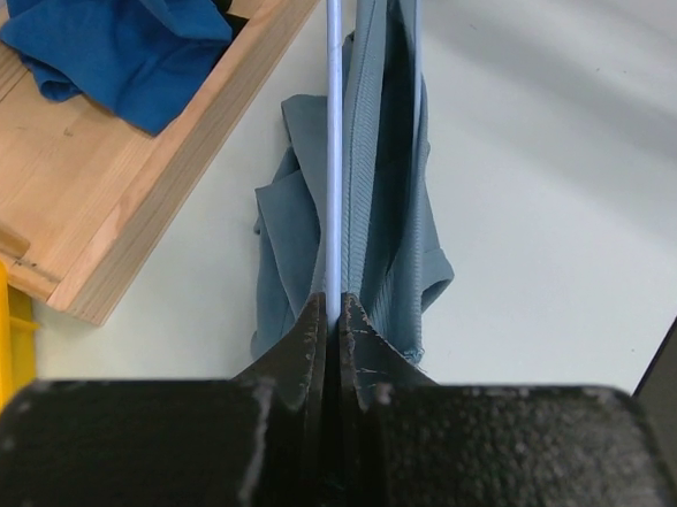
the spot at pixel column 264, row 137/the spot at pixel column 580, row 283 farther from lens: spot at pixel column 264, row 137
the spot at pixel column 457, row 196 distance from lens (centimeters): 39.2
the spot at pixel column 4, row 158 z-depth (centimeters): 41.2
